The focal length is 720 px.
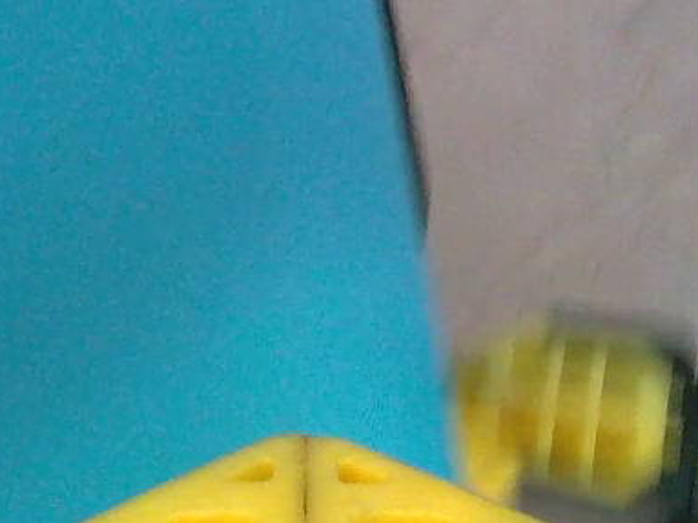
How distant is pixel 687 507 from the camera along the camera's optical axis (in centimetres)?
17.8

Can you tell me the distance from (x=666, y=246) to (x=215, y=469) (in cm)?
34.4

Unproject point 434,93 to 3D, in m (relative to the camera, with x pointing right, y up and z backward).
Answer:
(0.044, 0.086, -0.365)

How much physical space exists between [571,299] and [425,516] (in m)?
0.30

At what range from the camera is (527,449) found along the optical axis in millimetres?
192

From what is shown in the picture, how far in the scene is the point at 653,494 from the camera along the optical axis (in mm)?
179

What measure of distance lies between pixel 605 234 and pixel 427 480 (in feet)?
1.04

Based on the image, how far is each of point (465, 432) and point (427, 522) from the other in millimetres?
130

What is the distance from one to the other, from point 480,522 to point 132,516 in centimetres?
3.3

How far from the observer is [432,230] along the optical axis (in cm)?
35.0

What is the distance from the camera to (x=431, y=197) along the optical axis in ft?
1.16

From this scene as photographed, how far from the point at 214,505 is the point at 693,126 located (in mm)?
391

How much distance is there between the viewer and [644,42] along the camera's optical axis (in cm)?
39.9

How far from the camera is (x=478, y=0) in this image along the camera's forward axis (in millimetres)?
382

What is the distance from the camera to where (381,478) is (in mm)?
80

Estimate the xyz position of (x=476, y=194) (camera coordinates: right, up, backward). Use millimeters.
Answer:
(63, 34, -359)

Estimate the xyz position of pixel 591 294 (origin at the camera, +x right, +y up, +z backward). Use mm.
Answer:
(118, -16, -361)

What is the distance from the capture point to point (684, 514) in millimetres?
178
